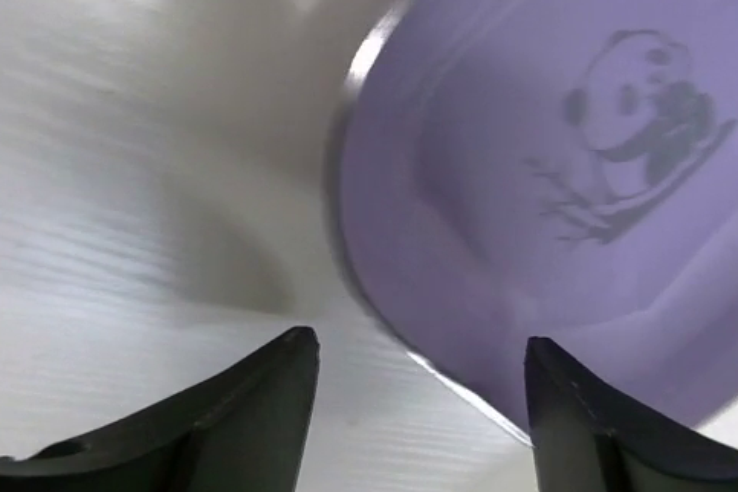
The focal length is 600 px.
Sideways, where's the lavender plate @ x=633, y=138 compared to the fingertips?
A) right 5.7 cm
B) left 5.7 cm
A
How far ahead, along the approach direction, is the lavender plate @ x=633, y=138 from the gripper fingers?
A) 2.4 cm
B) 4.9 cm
B
